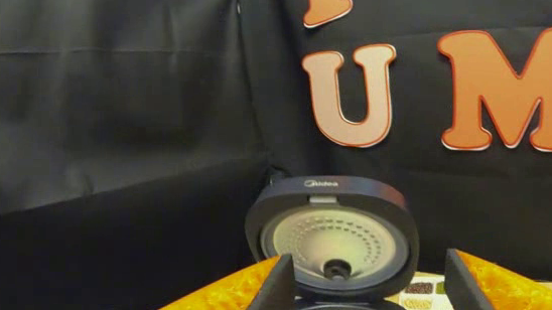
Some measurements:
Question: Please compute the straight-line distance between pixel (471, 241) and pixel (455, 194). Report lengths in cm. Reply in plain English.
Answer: Somewhere around 15.8 cm.

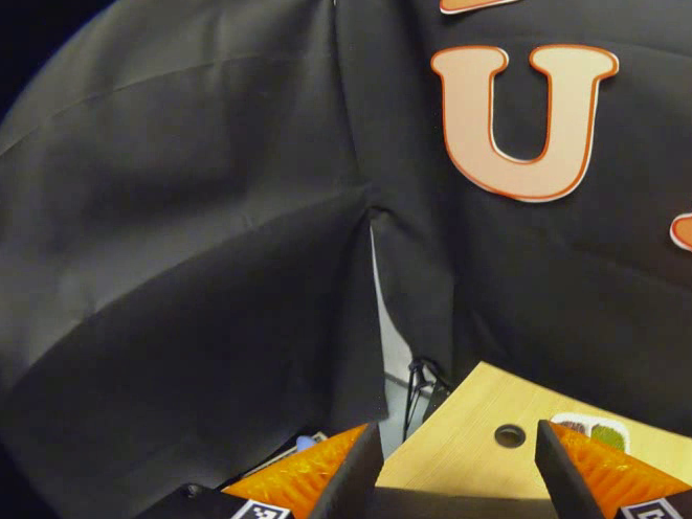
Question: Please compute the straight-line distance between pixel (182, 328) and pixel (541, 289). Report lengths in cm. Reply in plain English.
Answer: Somewhere around 68.5 cm.

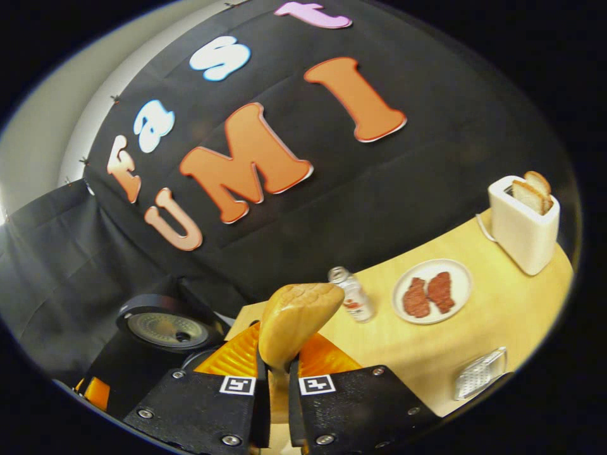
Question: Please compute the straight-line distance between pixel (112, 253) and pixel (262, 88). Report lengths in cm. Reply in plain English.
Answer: Somewhere around 108.8 cm.

